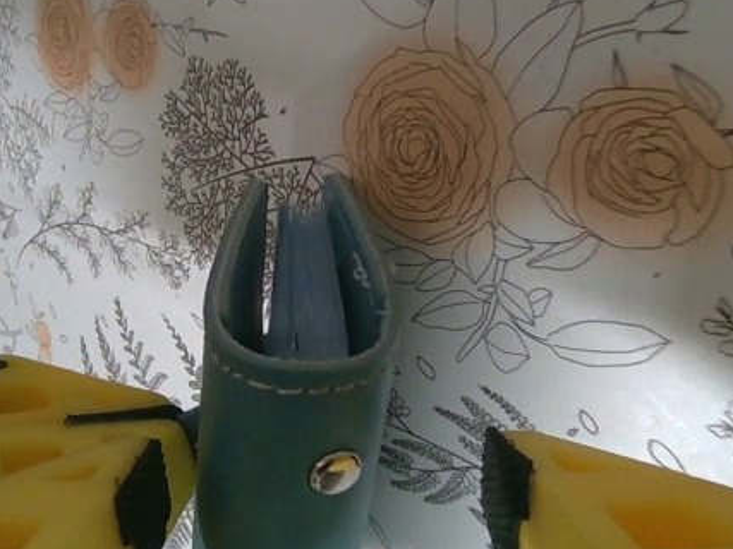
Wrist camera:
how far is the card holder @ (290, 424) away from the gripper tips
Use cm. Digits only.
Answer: 0.7
